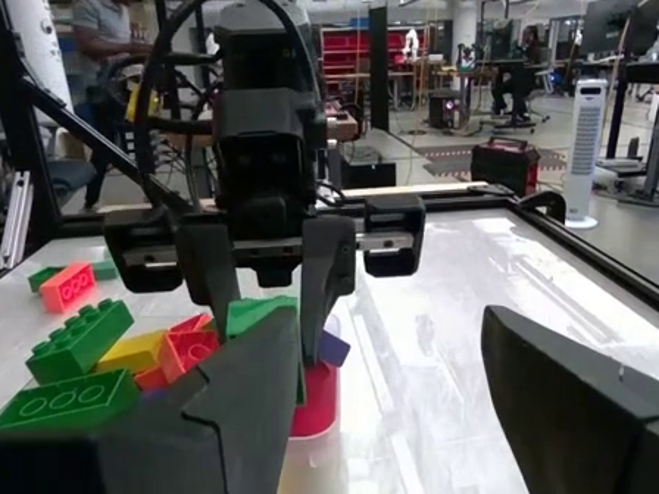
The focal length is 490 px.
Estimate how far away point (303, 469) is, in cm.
29.8
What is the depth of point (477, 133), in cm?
433.7
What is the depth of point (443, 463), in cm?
29.7
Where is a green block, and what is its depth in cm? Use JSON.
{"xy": [65, 358], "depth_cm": 28.2}
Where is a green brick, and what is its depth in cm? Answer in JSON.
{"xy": [49, 272], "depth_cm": 54.7}
